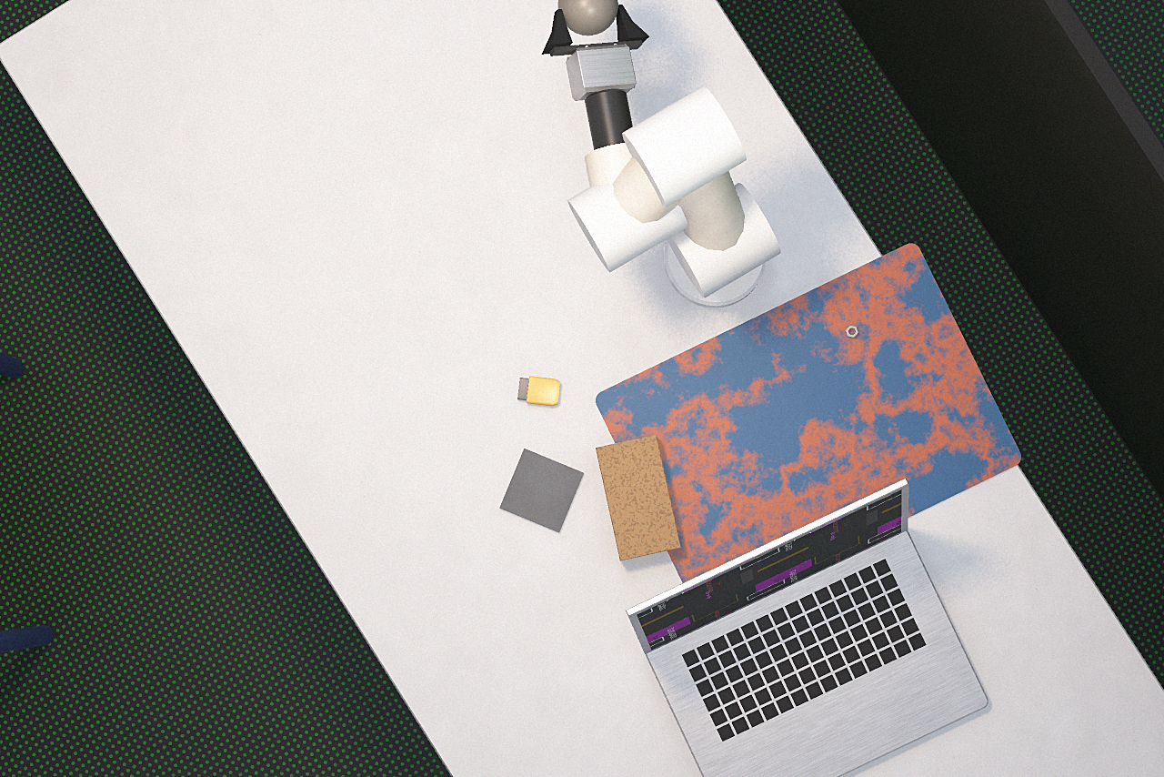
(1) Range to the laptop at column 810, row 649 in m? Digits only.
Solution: 3.11
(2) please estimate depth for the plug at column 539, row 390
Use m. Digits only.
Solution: 3.13
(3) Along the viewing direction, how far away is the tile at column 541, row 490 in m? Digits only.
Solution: 3.13
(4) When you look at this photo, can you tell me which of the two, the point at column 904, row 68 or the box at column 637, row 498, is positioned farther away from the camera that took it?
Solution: point at column 904, row 68
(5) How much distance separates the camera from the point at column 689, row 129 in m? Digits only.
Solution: 2.78
